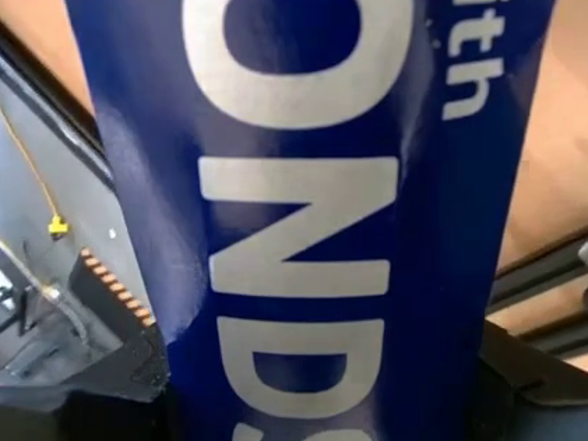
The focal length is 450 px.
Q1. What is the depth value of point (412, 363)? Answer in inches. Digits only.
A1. 2.5

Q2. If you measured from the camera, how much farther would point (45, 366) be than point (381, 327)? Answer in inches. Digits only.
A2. 113.2

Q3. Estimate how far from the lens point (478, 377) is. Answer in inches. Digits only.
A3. 2.7

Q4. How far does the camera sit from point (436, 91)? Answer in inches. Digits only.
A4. 2.0

